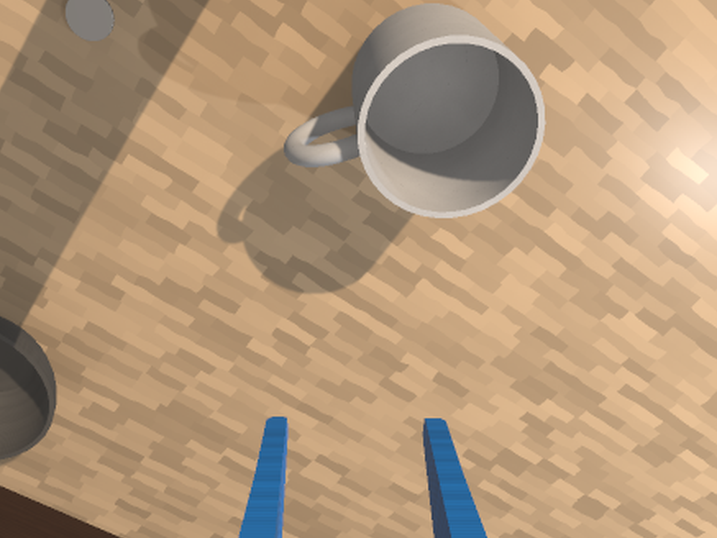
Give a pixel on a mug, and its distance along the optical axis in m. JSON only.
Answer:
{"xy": [433, 115], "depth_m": 0.379}

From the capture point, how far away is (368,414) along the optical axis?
483 millimetres

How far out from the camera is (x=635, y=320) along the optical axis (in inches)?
17.85

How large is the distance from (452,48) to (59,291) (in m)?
0.27

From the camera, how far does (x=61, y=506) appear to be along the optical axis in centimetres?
51.5

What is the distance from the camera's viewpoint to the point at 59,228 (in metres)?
0.41

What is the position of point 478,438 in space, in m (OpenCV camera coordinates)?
(0.085, 0.121, 0.498)

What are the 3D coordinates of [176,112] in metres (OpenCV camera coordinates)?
(-0.098, -0.084, 0.376)

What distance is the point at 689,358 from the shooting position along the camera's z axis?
470 mm

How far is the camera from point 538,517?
53.9cm

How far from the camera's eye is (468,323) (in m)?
0.45

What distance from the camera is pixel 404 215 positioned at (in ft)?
1.35

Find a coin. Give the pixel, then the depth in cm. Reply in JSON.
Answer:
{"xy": [89, 15], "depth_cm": 34.8}

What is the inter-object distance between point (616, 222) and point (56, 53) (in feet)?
1.06
